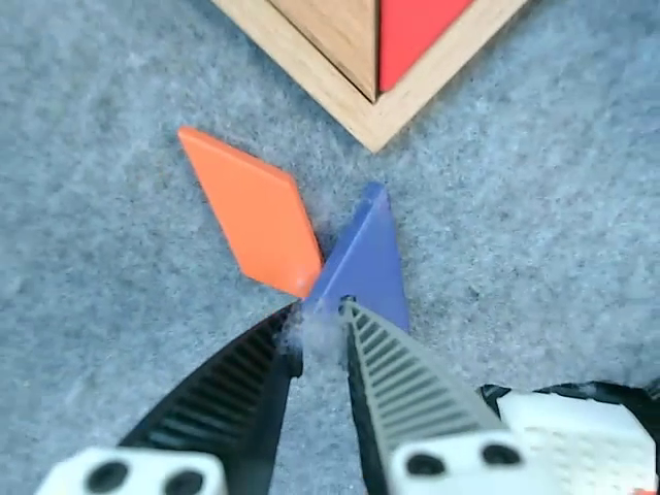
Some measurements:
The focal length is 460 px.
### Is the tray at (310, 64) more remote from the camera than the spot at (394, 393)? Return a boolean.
True

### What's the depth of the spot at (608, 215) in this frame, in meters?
Roughly 0.148 m.

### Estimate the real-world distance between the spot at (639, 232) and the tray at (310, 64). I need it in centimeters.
Roughly 11.7 cm.

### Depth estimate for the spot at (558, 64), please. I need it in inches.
Roughly 5.0 in.

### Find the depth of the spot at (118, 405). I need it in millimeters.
Roughly 185 mm.

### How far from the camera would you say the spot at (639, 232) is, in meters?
Roughly 0.150 m.

